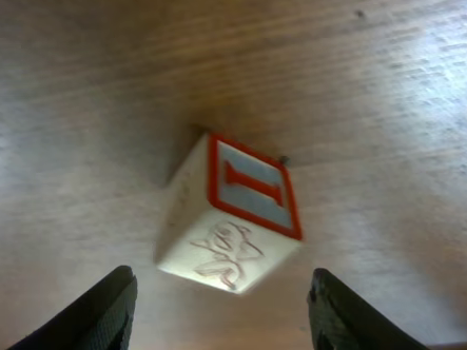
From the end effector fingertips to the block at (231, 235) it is 2 cm.
